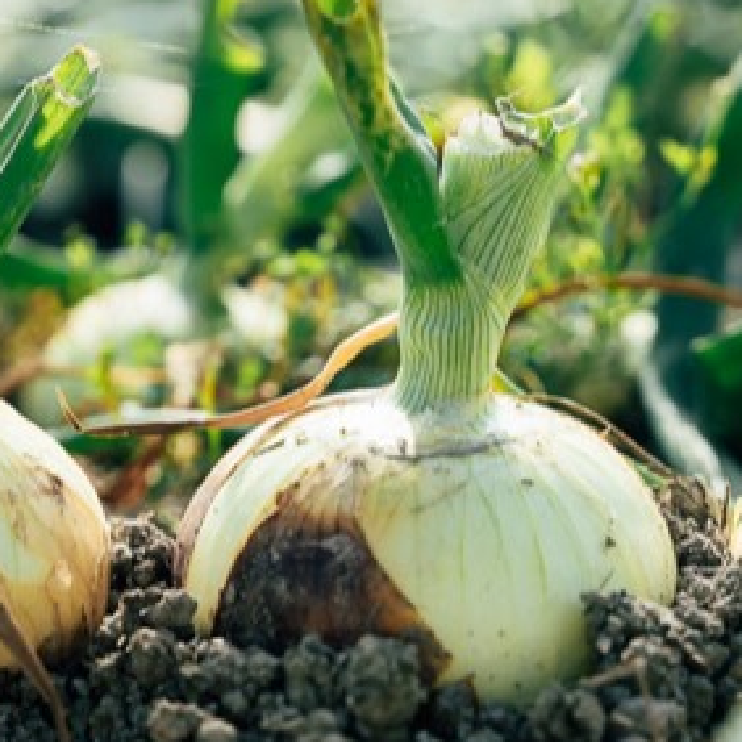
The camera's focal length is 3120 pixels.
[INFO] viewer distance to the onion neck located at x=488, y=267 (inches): 22
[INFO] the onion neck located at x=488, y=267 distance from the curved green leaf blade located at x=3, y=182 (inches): 4
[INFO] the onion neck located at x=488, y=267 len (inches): 2
